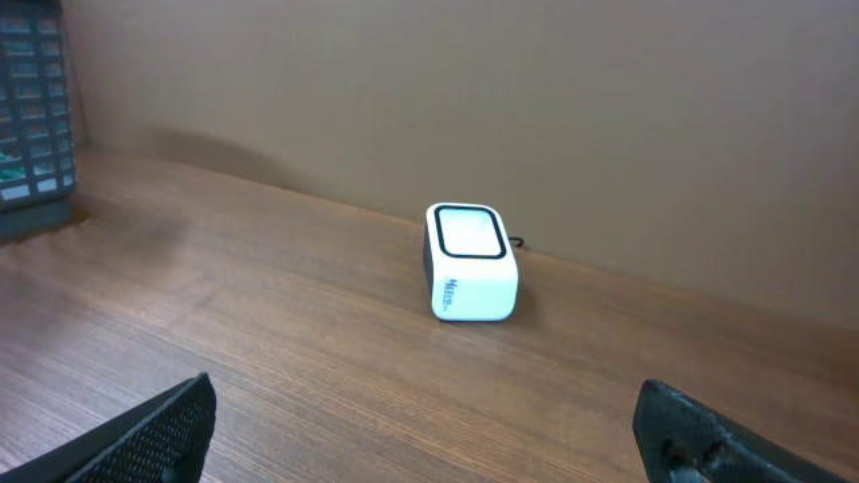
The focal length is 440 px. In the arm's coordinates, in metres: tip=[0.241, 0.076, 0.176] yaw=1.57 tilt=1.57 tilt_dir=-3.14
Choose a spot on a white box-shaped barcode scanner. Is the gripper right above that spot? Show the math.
White box-shaped barcode scanner: at (470, 262)
Going straight down, the gripper lands: below the image
Offset right in the image ≈ 0.059 m
Offset up in the image ≈ 0.326 m
Image right, in the arm's axes = (cos(yaw), sin(yaw)) = (cos(1.57), sin(1.57)) = (0.001, 1.000)
Image up, in the arm's axes = (-sin(yaw), cos(yaw)) = (-1.000, 0.001)
Move = offset right · image right + offset up · image up = 0.059 · (0.001, 1.000) + 0.326 · (-1.000, 0.001) = (-0.326, 0.059) m
New position = tip + move = (0.241, 0.076) + (-0.326, 0.059) = (-0.085, 0.135) m
Distance to move = √((-0.326)² + 0.059²) = 0.331 m
Lined up (within 0.02 m)? 0.331 ≥ 0.02, so no
